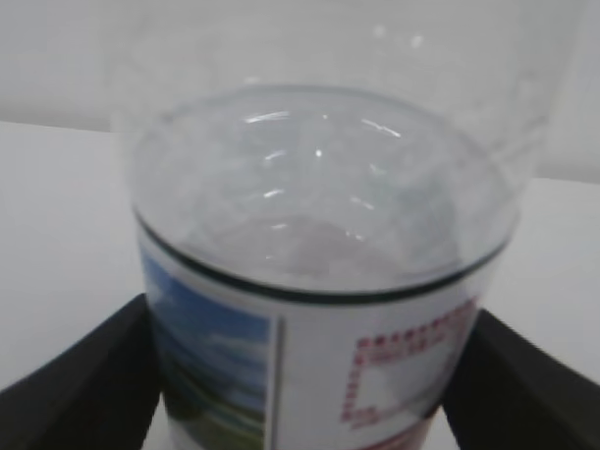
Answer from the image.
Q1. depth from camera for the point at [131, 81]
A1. Around 0.320m.

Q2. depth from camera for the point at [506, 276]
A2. Around 0.236m.

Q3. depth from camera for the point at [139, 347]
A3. Around 0.096m.

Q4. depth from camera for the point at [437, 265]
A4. Around 0.242m.

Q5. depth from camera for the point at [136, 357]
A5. Around 0.094m.

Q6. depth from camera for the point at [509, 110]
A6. Around 0.302m.

